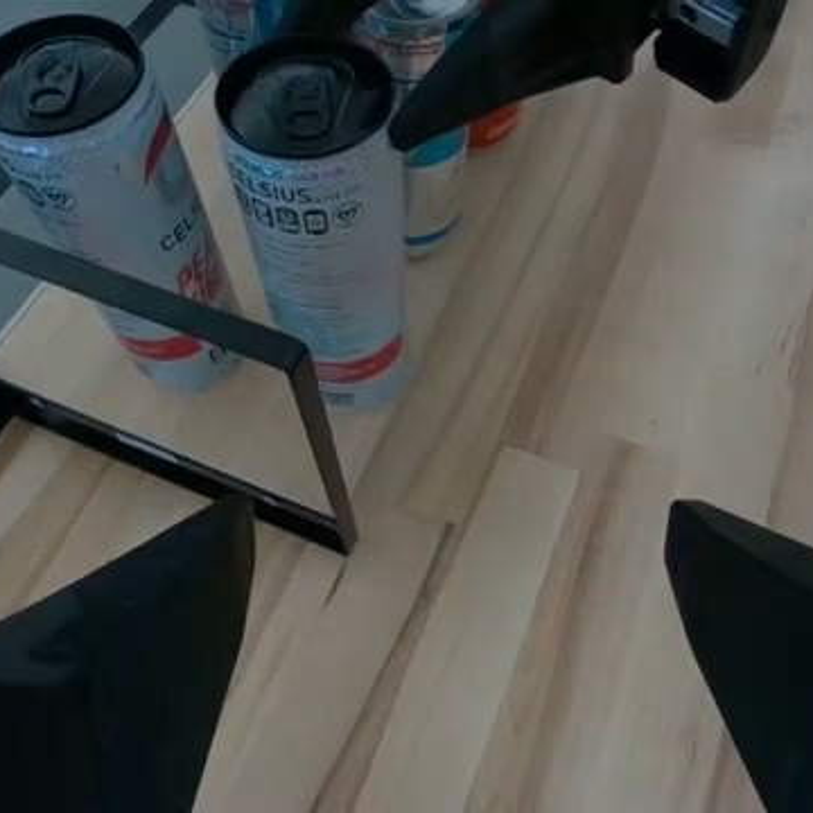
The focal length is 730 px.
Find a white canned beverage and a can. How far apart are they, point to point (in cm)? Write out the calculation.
White canned beverage: pixel (64, 98), depth ≈ 21.9 cm
Can: pixel (306, 89), depth ≈ 22.3 cm
Offset in the image plane ≈ 7.3 cm
Depth offset = 22.3 − 21.9 = 0.4 cm
Straight-line distance = √(offset in the image plane² + depth offset²) = √(7.3² + 0.4²) = 7.3 cm
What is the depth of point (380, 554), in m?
0.36
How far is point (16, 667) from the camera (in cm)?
5.7
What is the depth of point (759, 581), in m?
0.09
